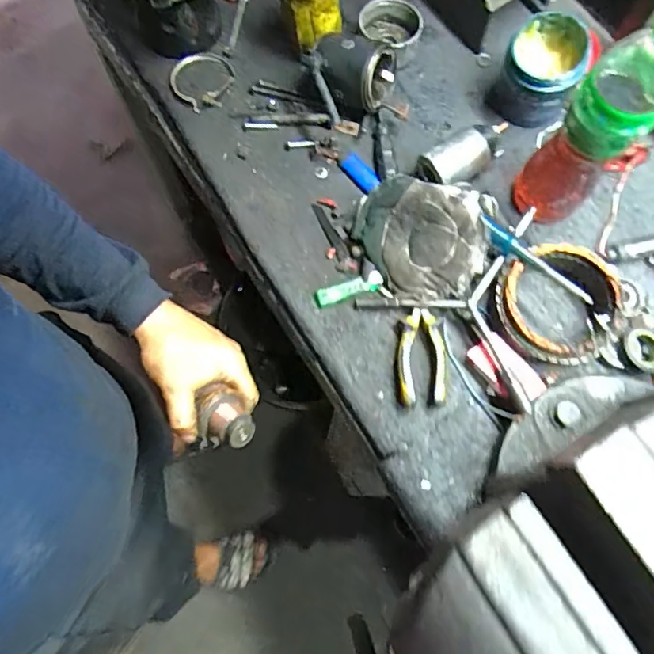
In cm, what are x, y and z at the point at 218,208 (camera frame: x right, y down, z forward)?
(-13.9, -15.3, 68.5)

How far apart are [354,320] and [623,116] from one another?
322mm

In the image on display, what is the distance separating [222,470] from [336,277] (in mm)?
762

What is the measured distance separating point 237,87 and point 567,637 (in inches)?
25.87

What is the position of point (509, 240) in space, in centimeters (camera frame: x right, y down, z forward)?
(19.3, -9.2, 56.3)

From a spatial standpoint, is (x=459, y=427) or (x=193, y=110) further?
(x=193, y=110)

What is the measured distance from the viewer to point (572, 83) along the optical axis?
0.579 m

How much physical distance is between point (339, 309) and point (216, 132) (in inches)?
10.91

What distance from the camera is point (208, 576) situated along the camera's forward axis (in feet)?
3.783

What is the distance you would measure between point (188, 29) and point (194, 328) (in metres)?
0.410

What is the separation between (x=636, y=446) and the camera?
323 millimetres

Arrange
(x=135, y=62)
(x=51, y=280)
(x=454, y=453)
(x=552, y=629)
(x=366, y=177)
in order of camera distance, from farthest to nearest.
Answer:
(x=135, y=62), (x=366, y=177), (x=454, y=453), (x=51, y=280), (x=552, y=629)

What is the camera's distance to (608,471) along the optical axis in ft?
1.034

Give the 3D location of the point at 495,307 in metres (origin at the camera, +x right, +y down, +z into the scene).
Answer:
(0.183, -0.021, 0.579)

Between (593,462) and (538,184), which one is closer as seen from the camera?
(593,462)

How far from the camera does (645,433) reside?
334mm

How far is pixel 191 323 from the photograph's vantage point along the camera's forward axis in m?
0.491

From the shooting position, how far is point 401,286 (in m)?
0.600

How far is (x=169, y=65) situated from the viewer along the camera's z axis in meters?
0.681

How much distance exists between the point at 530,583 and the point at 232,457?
1.009 m

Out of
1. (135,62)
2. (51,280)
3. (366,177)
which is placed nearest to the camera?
(51,280)

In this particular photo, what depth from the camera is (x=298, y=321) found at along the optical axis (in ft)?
2.038

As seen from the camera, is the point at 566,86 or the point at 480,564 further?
the point at 566,86
